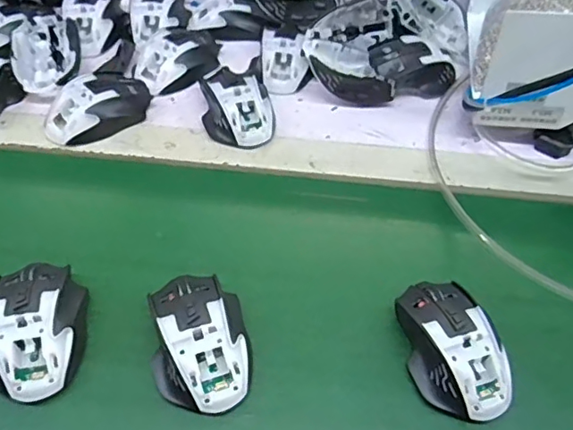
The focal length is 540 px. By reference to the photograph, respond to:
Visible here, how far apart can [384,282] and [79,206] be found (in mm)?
294

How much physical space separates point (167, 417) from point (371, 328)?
0.592 feet

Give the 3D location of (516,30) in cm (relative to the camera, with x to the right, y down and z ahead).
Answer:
(20.9, -16.6, 50.7)

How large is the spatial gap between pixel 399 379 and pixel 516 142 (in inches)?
12.00

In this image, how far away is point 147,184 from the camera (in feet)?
1.746

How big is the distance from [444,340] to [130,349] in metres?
0.246

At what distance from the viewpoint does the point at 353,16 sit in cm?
65.8

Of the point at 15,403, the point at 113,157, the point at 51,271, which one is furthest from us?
the point at 113,157

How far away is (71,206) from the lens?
51.6cm

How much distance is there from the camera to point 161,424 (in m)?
0.389

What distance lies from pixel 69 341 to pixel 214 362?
0.114 m

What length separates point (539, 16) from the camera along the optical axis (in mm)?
491

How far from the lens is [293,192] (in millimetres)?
535

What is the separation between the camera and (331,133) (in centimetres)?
59.4

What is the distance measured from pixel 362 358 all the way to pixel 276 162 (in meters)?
0.224

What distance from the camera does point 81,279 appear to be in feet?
1.532

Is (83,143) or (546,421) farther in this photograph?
(83,143)

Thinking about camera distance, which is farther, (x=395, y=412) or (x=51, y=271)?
(x=51, y=271)

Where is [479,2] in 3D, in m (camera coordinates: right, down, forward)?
(0.238, -0.259, 0.689)

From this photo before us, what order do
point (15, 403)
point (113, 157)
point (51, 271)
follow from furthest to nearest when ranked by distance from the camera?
point (113, 157)
point (51, 271)
point (15, 403)

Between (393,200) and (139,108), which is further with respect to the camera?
(139,108)

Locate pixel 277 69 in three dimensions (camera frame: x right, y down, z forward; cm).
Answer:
(-1.0, -16.5, 63.9)

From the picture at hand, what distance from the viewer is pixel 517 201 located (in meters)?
0.546
